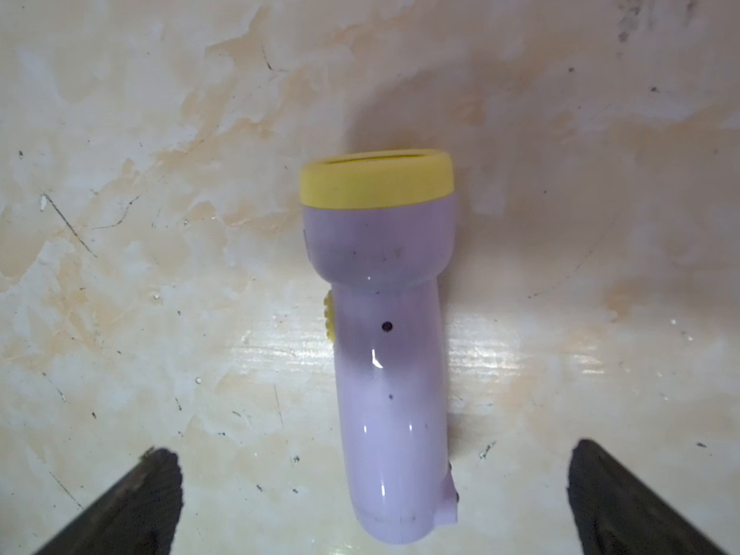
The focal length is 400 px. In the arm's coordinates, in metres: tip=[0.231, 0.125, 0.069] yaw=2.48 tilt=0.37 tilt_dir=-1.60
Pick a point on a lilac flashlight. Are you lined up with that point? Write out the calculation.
Lilac flashlight: pixel (387, 344)
Spot straight below the gripper: (397, 406)
Gap right in the image ≈ -0.003 m
Gap up in the image ≈ 0.018 m
Image right, in the arm's axes = (cos(yaw), sin(yaw)) = (cos(2.48), sin(2.48)) = (-0.789, 0.614)
Image up, in the arm's axes = (-sin(yaw), cos(yaw)) = (-0.614, -0.789)
Move = gap right * image right + gap up * image up = -0.003 * (-0.789, 0.614) + 0.018 * (-0.614, -0.789) = (-0.009, -0.016) m
New position = tip + move = (0.231, 0.125) + (-0.009, -0.016) = (0.222, 0.109) m
Length of the move = sqrt((-0.009)^2 + (-0.016)^2) = 0.018 m
Lined up (within 0.02 m)? 0.018 < 0.02, so yes
